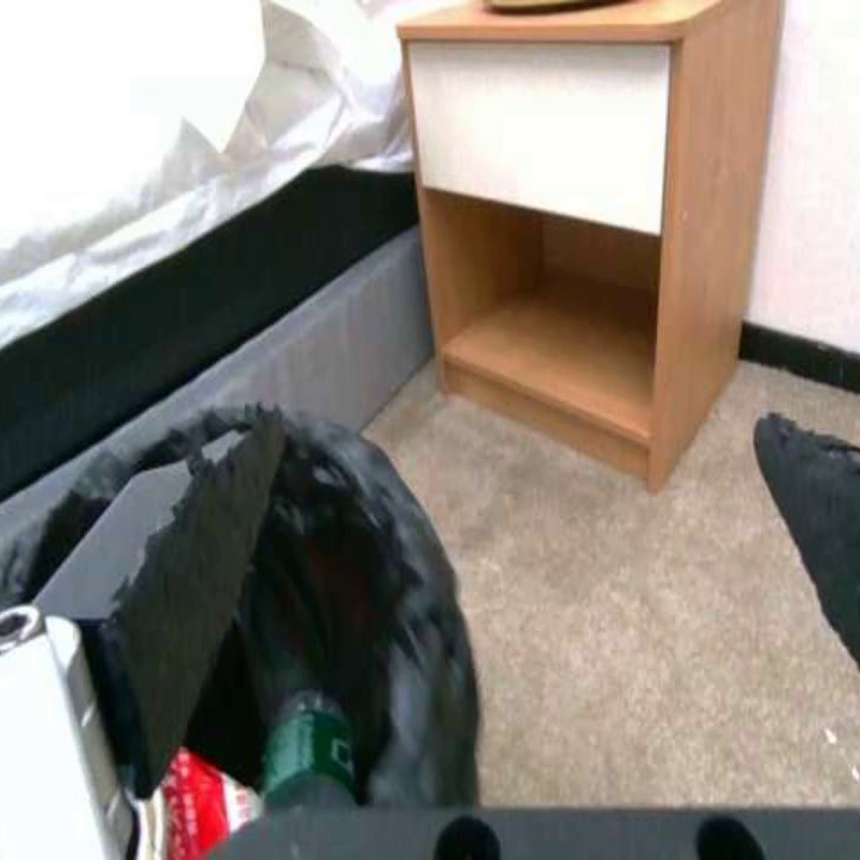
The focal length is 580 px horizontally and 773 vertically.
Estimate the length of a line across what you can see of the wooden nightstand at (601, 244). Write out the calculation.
Real span: about 48.9 cm
Edge pixels: (424, 244), (754, 244)
Span in the image = 754 - 424 = 330 px
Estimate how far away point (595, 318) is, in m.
0.986
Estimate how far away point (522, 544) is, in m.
0.758
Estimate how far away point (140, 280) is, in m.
0.666
